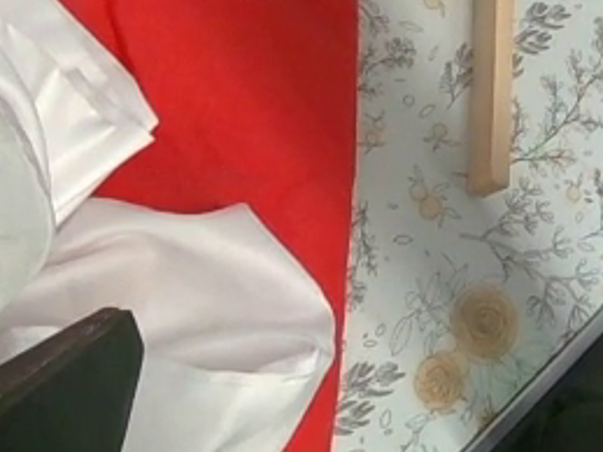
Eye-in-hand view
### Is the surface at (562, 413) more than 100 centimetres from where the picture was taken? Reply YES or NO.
NO

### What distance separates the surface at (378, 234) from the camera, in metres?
0.452

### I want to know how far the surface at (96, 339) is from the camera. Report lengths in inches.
5.2

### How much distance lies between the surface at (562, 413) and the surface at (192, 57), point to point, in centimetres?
24.9

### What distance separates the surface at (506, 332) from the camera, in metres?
0.468

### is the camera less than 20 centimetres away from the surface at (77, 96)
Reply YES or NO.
NO

